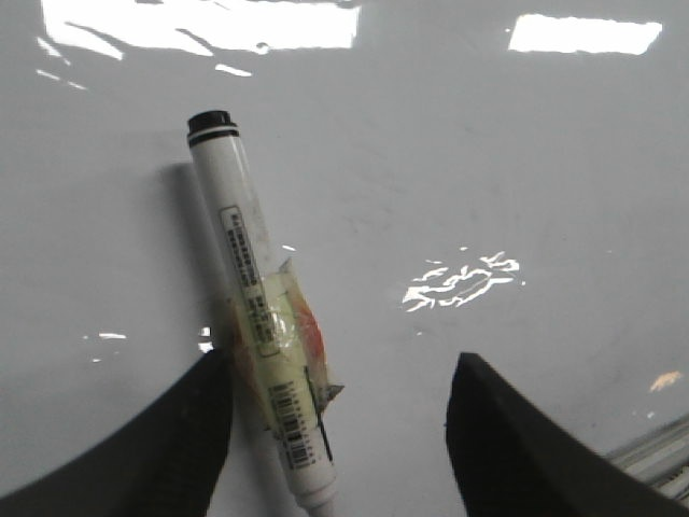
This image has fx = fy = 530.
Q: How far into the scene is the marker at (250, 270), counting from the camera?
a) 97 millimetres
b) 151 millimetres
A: b
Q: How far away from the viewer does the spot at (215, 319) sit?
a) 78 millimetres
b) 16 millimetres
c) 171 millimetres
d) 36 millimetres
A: c
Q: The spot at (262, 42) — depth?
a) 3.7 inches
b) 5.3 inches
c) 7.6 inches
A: c
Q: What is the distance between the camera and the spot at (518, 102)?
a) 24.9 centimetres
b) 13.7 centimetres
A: a
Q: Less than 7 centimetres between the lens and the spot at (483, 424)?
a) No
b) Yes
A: a
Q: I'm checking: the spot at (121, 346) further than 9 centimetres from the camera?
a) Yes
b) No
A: a
